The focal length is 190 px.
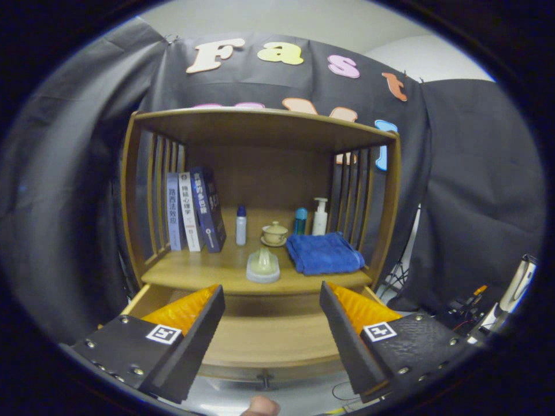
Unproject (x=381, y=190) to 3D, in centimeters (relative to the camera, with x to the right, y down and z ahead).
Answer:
(50.2, -10.3, 81.8)

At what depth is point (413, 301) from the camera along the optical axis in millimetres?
974

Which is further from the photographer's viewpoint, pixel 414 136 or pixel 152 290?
pixel 414 136

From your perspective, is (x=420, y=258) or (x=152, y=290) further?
(x=420, y=258)

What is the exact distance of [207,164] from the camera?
60.5 cm

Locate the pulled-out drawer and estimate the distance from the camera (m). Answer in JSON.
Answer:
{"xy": [270, 341], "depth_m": 0.301}

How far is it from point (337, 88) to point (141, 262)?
3.384ft

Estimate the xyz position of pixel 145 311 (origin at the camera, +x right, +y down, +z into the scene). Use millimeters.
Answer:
(-273, 243, 261)

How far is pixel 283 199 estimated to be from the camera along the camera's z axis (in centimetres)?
66.8

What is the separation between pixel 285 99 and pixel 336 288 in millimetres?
780

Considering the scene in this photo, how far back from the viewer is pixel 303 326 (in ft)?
1.146

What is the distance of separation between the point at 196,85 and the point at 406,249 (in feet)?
5.519

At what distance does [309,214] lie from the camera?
2.267 ft

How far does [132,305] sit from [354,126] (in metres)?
0.578

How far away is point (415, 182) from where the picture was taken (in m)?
0.856

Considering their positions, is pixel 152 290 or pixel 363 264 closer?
pixel 152 290

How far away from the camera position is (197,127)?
35.9 centimetres

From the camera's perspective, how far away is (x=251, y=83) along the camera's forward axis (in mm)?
614
